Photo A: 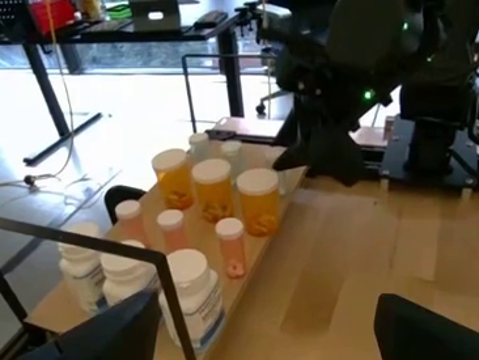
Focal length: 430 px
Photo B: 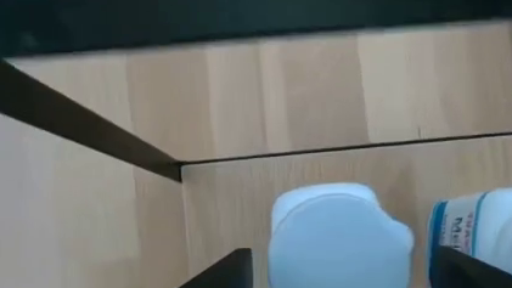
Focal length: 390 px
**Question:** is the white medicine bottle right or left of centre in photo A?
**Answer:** Left.

